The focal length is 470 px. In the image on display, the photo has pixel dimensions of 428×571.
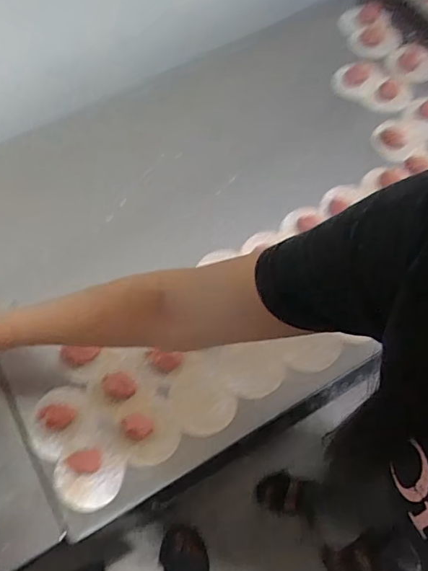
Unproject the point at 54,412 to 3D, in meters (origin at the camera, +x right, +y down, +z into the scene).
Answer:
(-0.198, 0.157, 0.574)

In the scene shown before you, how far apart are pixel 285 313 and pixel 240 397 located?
0.25 m

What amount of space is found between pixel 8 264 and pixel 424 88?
72.9cm

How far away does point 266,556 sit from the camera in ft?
4.03

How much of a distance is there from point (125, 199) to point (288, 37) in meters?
0.43

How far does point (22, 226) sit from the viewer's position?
73.2 centimetres

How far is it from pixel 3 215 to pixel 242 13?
1.782ft

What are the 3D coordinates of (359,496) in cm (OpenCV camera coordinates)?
(33.0, 48.1, 105.8)

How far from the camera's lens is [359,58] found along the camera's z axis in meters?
0.80

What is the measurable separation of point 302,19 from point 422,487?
0.83 meters

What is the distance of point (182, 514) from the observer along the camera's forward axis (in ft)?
4.00

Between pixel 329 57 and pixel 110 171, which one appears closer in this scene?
pixel 110 171

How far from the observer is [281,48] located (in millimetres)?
858

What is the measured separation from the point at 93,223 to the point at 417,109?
21.72 inches

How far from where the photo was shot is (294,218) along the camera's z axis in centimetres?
67.9

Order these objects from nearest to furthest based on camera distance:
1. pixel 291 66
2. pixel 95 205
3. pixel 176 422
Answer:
pixel 176 422 < pixel 95 205 < pixel 291 66

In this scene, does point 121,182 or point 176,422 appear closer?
point 176,422

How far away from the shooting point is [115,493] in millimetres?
539

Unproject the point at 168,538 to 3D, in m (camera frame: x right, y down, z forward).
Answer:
(-0.117, 0.654, 1.193)

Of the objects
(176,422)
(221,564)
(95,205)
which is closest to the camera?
(176,422)

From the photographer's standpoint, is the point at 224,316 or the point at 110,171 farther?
the point at 110,171

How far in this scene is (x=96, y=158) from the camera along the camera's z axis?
747mm

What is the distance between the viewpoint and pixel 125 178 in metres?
0.74
